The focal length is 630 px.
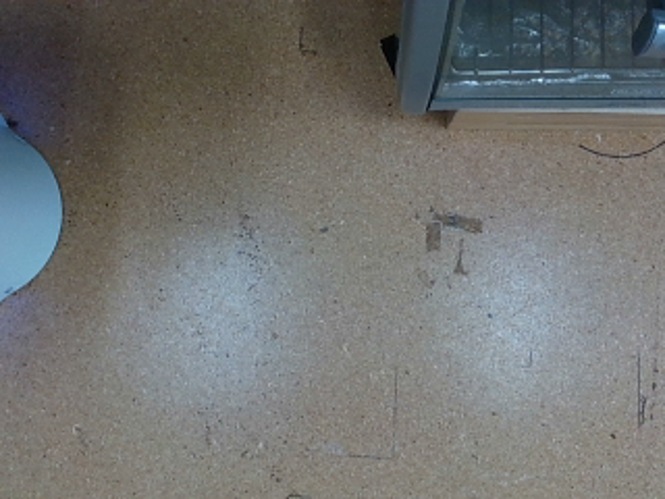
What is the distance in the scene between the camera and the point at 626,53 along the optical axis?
420 mm

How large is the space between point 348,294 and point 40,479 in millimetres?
293

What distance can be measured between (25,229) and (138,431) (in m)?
0.182

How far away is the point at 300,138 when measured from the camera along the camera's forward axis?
0.521 metres

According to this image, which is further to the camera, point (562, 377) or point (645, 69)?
point (562, 377)

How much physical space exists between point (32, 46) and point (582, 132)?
0.456 metres

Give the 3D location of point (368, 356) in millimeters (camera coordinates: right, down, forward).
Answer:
(21, 89, 516)

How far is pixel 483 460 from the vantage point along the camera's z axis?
511 millimetres

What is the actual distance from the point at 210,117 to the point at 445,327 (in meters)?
0.257

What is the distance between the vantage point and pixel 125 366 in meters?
0.522

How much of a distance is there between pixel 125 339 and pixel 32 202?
5.09 inches

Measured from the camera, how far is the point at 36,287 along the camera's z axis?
526mm

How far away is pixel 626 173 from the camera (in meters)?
0.513

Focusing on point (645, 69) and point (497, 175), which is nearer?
point (645, 69)

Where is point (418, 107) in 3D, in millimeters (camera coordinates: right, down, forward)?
(52, -96, 436)

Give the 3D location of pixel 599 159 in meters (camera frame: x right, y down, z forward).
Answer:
(0.206, -0.070, 0.513)

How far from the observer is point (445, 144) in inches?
20.39

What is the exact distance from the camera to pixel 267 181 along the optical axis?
1.710 feet

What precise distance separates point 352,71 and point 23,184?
26.7cm

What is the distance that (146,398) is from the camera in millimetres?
521

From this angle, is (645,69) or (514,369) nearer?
(645,69)
